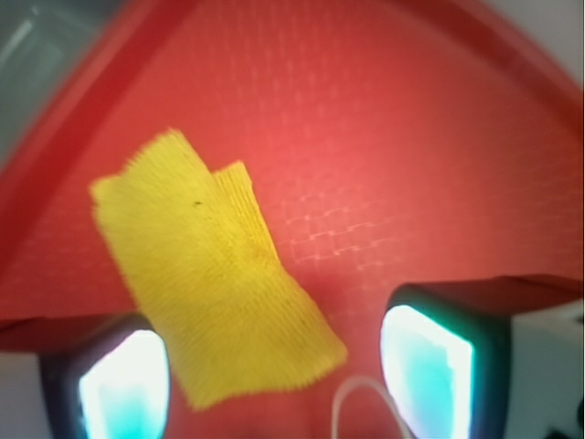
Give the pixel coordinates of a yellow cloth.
<209, 274>

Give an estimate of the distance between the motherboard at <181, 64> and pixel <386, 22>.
I don't see any motherboard in this image.

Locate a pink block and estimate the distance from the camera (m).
I can't tell, because I don't see any pink block.

